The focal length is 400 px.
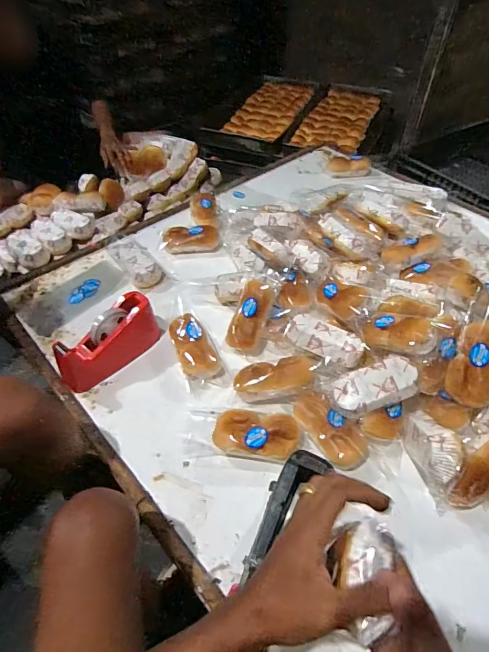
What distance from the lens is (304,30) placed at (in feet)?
6.747

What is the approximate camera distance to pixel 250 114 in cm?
186.3

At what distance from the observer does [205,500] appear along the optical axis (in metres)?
0.626

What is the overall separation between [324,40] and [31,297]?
6.745ft

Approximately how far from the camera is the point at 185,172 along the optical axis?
4.049 feet

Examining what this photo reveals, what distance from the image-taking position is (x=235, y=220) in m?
1.045

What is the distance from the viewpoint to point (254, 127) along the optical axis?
5.674ft

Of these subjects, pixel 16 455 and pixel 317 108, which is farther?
pixel 317 108

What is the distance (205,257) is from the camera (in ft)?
3.334

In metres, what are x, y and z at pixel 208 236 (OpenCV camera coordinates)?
(-0.093, -0.231, 1.015)

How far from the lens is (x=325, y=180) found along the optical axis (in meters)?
1.276

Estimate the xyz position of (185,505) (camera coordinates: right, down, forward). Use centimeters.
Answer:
(-9.1, 27.6, 62.0)

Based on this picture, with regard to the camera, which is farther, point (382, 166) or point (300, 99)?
point (300, 99)

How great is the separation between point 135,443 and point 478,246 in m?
0.863

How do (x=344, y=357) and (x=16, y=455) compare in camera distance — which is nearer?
(x=16, y=455)

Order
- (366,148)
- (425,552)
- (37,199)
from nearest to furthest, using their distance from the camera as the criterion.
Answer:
(425,552)
(37,199)
(366,148)

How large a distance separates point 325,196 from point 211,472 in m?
0.681

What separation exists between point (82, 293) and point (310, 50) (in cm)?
197.6

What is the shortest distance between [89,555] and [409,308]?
2.157ft

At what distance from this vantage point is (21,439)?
0.602 meters

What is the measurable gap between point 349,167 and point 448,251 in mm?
517

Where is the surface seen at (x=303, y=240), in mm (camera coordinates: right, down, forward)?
(138, -198, 918)

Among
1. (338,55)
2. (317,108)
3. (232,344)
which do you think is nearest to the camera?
(232,344)
